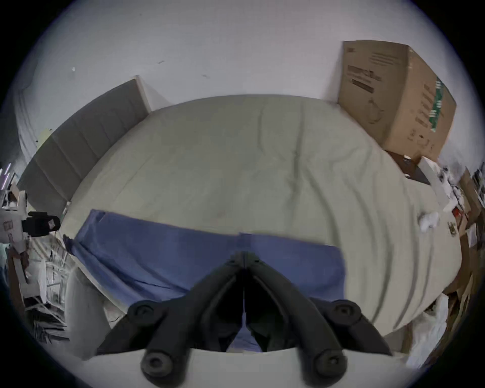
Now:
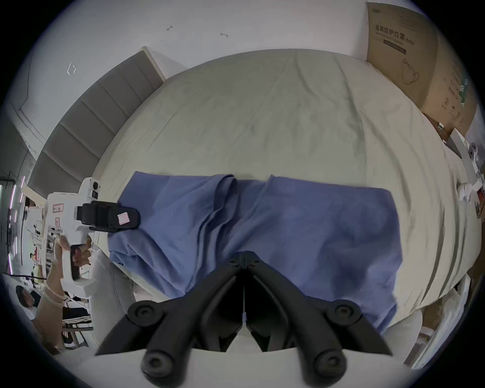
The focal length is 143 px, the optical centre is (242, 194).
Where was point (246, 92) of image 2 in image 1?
[208, 146]
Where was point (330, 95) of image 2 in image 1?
[279, 149]
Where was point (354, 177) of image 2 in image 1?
[276, 231]
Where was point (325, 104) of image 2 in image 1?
[271, 161]
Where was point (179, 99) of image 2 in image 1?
[156, 141]
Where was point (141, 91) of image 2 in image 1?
[127, 120]
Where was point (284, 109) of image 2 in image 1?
[232, 167]
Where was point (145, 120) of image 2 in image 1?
[125, 155]
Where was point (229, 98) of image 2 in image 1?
[193, 150]
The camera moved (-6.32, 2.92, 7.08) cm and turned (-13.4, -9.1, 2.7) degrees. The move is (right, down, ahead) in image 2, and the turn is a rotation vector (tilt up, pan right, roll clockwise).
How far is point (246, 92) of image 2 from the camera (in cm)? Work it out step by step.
Match in image 1: (208, 146)
Lens distortion: too large to triangulate
Depth: about 32.6 cm
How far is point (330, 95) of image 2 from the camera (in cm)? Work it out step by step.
Match in image 1: (279, 149)
Lens distortion: too large to triangulate
Depth: about 25.5 cm
